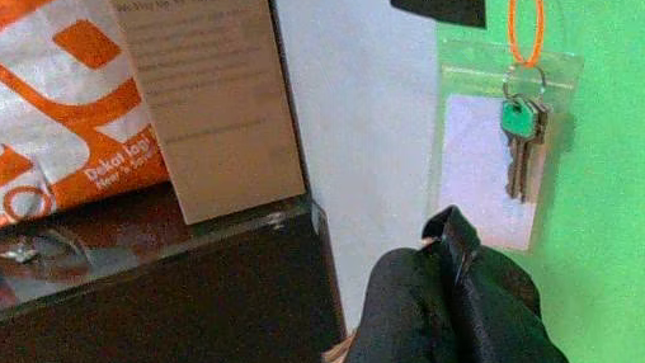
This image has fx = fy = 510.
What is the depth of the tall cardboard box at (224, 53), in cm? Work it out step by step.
Physical size ≈ 15.8 cm
Endpoints: (136, 78), (276, 39)
Size in the image = √((276 − 136)² + (78 − 39)²) = 145 px
Depth = focal length × physical size / size in the image = 510 × 15.8 / 145 = 55.6 cm
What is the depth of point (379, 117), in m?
0.42
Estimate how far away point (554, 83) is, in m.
0.23
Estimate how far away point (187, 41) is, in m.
0.55
